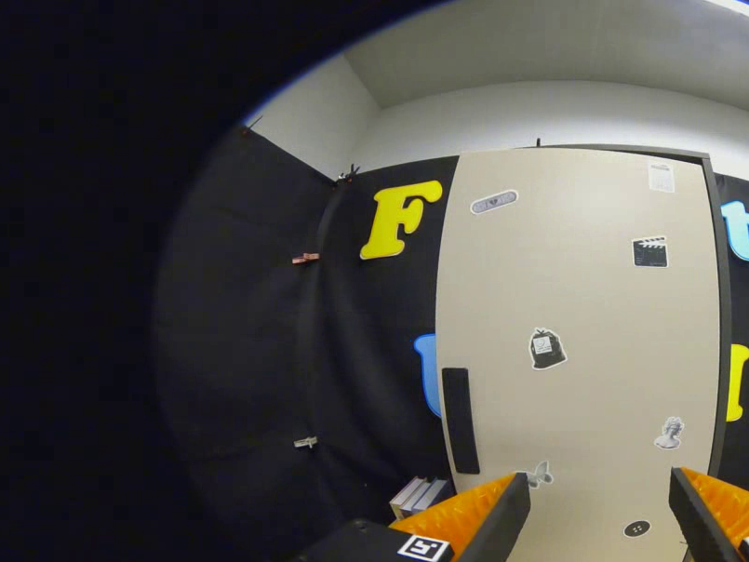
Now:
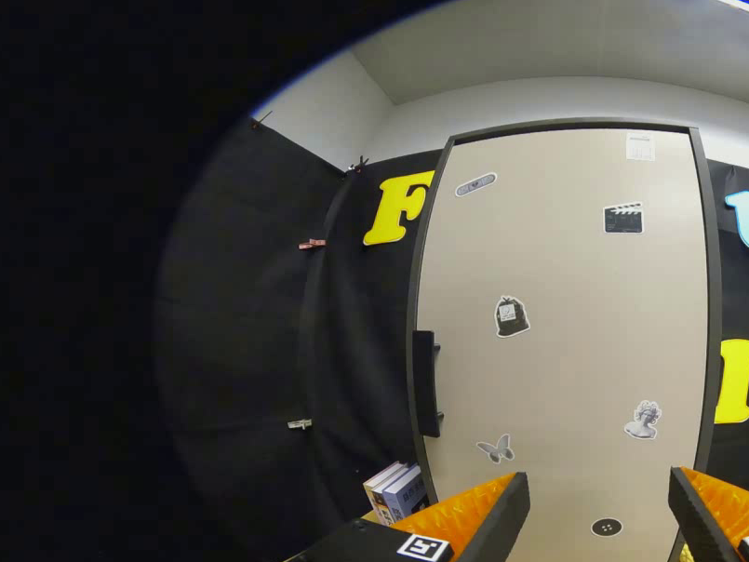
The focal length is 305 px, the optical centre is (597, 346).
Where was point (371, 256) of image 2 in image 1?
[368, 270]
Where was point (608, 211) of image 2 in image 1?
[636, 244]
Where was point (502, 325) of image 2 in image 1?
[538, 357]
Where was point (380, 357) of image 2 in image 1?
[383, 372]
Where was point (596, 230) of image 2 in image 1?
[626, 263]
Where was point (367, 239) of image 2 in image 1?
[363, 253]
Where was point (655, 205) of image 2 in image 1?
[677, 238]
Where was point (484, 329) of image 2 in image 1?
[518, 362]
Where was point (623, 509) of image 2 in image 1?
[650, 511]
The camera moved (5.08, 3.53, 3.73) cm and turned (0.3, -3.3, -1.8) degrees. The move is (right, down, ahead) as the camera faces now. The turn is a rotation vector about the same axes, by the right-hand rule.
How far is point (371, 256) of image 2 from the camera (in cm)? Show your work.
In image 1: (368, 270)
Lens distortion: too large to triangulate
Depth by eye ≈ 68.9 cm
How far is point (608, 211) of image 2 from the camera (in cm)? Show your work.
In image 1: (636, 244)
Lens distortion: too large to triangulate
Depth by eye ≈ 28.6 cm
